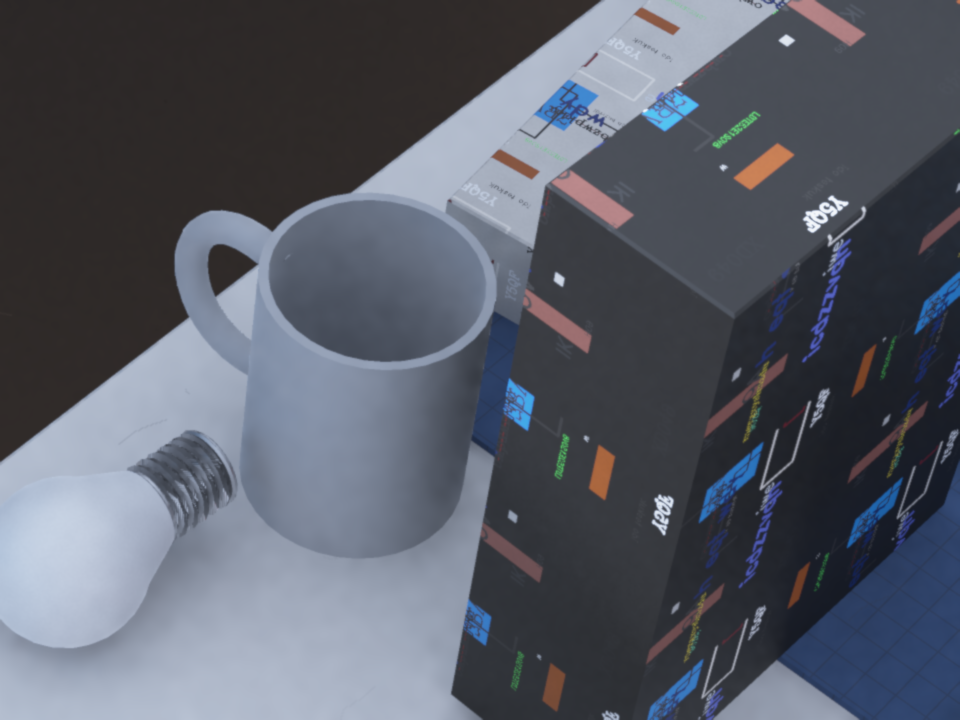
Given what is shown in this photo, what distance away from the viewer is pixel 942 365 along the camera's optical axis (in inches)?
38.46

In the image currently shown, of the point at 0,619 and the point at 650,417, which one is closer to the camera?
the point at 650,417

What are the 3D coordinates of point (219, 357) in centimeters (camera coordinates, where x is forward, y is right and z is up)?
(107.8, -8.2, 0.1)

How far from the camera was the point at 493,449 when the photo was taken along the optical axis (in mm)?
1062

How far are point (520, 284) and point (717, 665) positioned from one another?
0.542ft

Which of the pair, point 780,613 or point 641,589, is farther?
point 780,613

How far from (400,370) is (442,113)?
2.689 ft

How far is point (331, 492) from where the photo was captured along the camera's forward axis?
100.9 centimetres

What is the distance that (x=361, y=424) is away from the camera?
985mm

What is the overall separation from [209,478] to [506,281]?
0.135 meters

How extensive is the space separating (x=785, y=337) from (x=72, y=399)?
817 mm

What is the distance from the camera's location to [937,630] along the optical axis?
1.036 m

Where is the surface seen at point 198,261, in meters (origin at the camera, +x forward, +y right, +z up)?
(1.033, -0.085, 0.030)

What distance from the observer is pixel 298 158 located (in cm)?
167.2

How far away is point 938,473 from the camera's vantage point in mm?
1041

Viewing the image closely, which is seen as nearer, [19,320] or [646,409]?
[646,409]

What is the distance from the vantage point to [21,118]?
1.442 m
